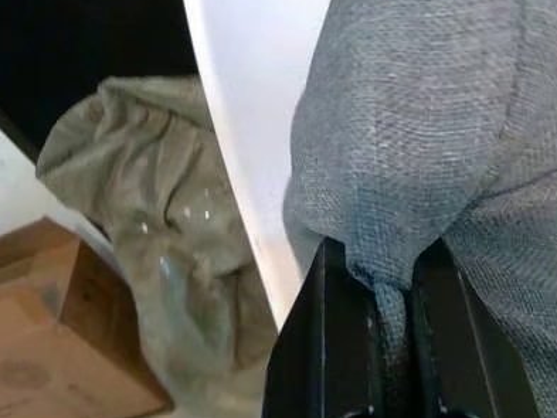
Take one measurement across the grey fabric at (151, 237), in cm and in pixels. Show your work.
True size ≈ 49.3 cm
Opposite edges: (104, 82), (207, 415)
Size in pixels = sqrt((207 - 104)^2 + (415 - 82)^2) = 349 px
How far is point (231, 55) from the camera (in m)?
0.632
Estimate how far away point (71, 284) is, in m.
0.916
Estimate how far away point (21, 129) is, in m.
0.881
